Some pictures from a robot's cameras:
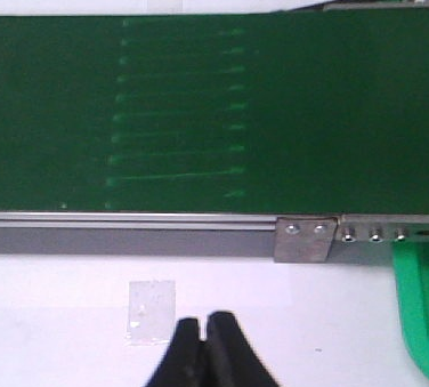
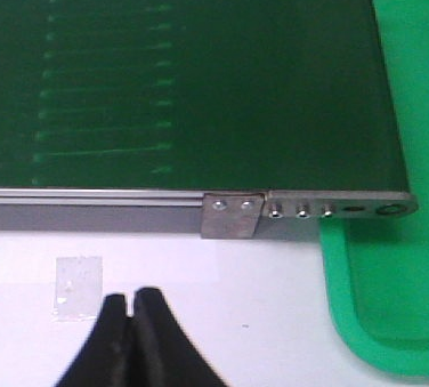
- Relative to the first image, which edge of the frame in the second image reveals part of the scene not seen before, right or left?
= right
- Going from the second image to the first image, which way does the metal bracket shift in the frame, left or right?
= right
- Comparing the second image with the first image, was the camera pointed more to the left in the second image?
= no
